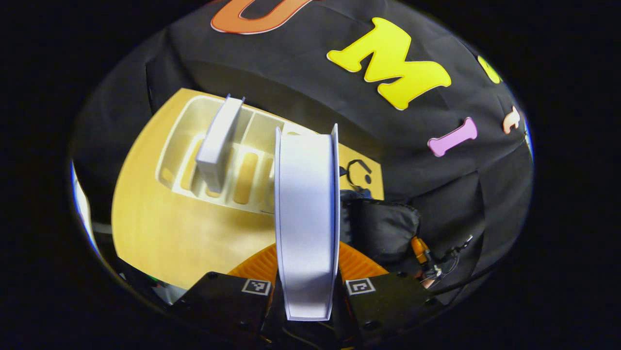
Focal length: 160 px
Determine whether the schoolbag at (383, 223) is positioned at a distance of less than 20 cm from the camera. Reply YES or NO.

NO

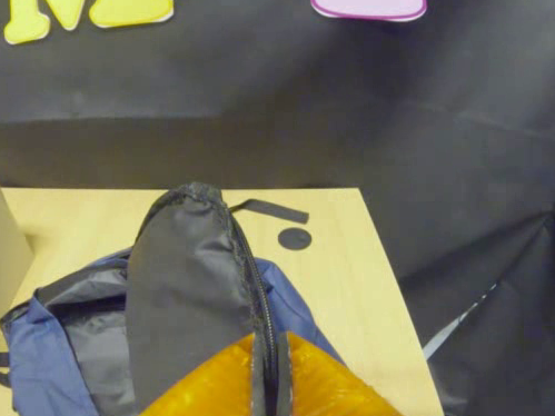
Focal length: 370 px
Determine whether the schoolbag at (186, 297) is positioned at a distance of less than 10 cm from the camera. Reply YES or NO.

NO

